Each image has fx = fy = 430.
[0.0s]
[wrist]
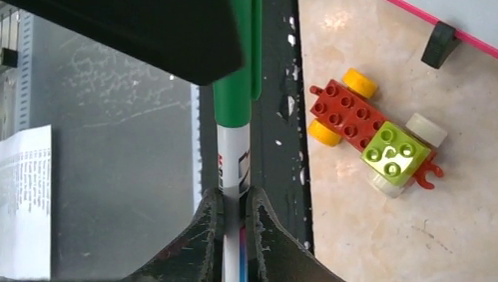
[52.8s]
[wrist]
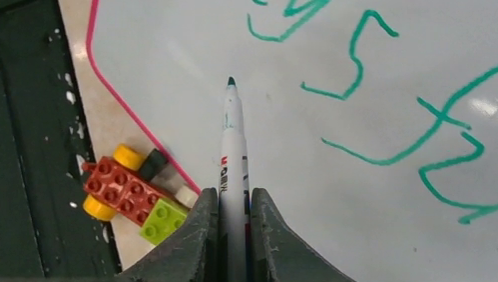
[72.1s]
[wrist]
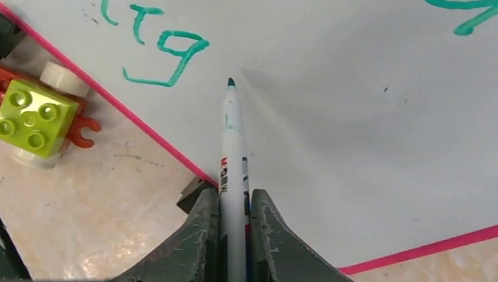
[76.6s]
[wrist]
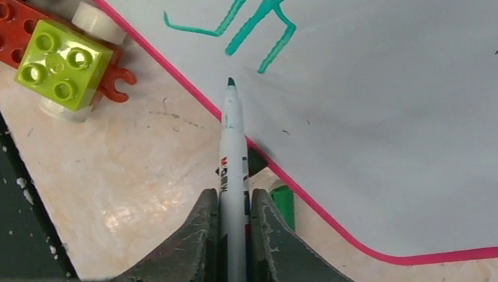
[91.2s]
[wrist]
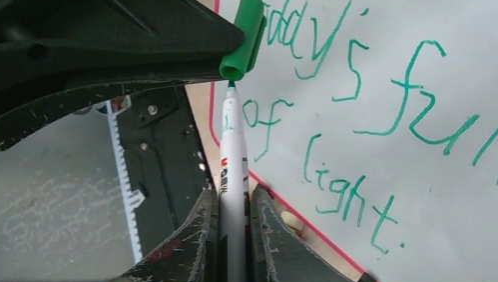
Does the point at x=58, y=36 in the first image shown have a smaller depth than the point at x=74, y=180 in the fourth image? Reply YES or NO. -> NO
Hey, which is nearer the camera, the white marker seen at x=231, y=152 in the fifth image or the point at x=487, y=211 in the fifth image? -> the white marker seen at x=231, y=152 in the fifth image
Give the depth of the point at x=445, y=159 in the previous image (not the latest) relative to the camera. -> 16.4 cm
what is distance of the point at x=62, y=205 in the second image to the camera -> 38.1 cm
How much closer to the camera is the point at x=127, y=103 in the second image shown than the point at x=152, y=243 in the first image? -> 12.5 cm
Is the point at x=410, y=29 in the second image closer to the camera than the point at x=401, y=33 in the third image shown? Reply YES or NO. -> NO
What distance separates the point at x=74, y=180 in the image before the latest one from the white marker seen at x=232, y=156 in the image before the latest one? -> 15.0 cm
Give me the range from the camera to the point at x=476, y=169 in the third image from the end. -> 16.9 cm
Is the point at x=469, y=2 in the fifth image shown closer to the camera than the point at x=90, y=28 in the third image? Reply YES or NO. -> NO
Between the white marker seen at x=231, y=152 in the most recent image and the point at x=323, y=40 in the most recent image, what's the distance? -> 21.9 cm
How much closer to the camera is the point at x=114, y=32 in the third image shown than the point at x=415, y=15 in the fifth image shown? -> 6.7 cm
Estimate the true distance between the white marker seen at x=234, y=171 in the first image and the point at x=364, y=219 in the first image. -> 23.5 cm
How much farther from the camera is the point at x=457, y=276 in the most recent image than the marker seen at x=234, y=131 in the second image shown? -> 16.6 cm
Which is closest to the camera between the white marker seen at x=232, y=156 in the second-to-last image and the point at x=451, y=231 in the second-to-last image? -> the white marker seen at x=232, y=156 in the second-to-last image
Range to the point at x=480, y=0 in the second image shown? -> 15.4 cm
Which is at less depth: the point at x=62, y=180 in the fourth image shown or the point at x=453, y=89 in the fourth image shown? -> the point at x=453, y=89 in the fourth image shown
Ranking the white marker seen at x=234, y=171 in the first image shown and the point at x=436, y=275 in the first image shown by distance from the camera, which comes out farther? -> the point at x=436, y=275 in the first image shown
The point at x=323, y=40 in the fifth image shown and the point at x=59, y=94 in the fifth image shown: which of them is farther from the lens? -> the point at x=323, y=40 in the fifth image shown
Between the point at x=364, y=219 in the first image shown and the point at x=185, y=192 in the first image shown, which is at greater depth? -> the point at x=185, y=192 in the first image shown
